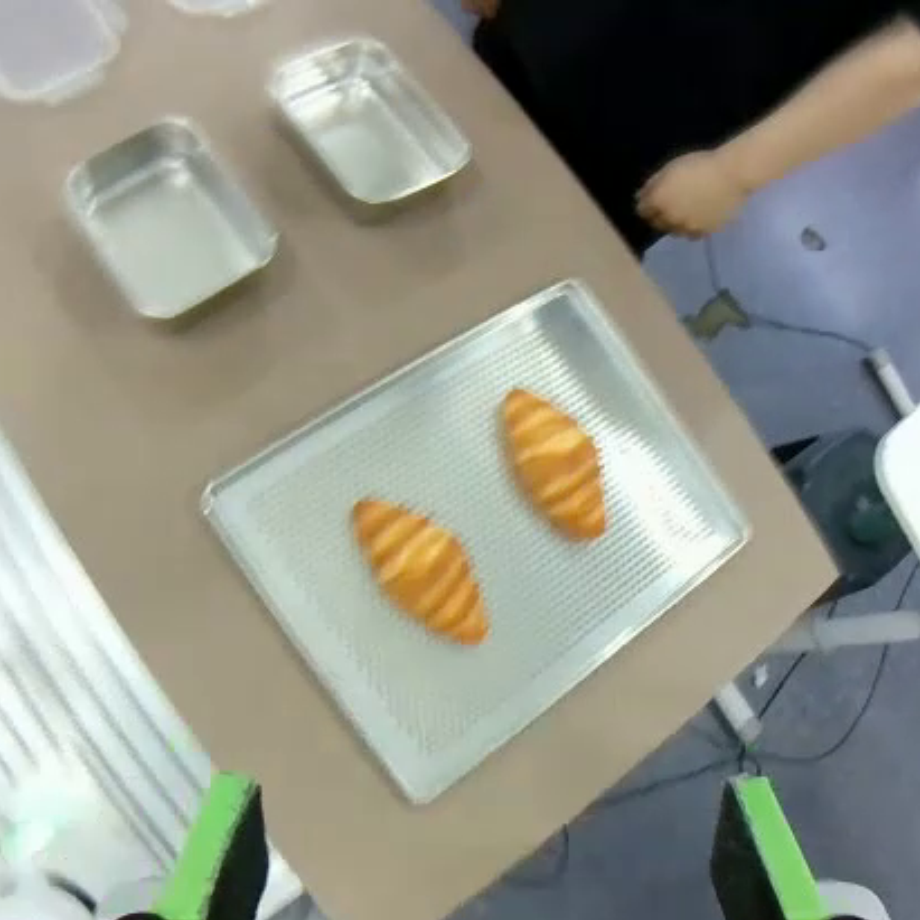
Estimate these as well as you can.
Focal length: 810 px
Q: The croissants less wide than 5.7 centimeters?
A: No.
Q: Looking at this picture, how long is the croissants in centimeters? Tell me briefly.
A: Estimated 12.7 centimeters.
